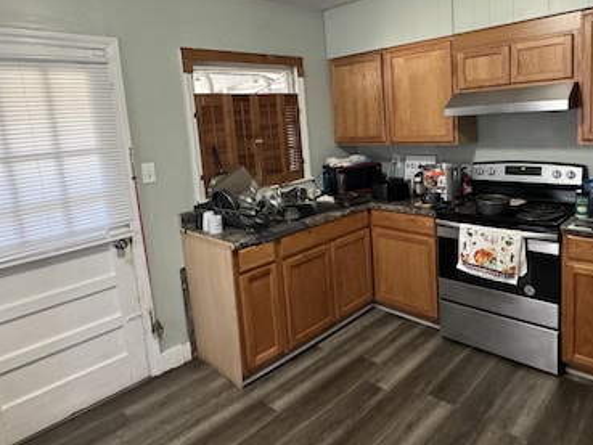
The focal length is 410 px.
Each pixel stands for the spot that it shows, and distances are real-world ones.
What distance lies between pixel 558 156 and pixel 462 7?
3.86 feet

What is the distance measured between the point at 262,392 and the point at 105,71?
2.03 meters

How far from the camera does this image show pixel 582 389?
7.10 ft

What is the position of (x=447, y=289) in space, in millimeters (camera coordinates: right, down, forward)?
(1010, 431, 2678)

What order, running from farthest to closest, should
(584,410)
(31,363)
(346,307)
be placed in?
(346,307) > (31,363) > (584,410)

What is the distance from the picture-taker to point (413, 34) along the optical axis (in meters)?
2.76

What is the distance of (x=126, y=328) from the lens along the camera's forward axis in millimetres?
2706

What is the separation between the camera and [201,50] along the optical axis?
2692mm

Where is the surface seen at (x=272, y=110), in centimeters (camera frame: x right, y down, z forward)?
(-17, -88, 315)

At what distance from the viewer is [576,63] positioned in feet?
6.74

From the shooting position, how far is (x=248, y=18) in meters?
2.88

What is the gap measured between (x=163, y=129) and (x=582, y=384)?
9.34ft

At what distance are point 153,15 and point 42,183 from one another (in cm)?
115

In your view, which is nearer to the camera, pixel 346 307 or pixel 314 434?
pixel 314 434

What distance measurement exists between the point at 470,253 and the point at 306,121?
5.53 feet

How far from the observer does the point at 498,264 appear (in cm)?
232

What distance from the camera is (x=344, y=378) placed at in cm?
256

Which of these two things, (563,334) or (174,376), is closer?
(563,334)

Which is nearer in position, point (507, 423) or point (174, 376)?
point (507, 423)

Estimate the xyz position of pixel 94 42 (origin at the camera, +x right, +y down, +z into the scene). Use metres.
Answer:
(-1.09, -1.00, 2.32)

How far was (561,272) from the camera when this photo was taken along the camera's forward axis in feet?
6.99

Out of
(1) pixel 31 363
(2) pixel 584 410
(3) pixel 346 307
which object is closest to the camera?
(2) pixel 584 410

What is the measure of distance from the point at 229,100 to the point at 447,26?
1595 millimetres
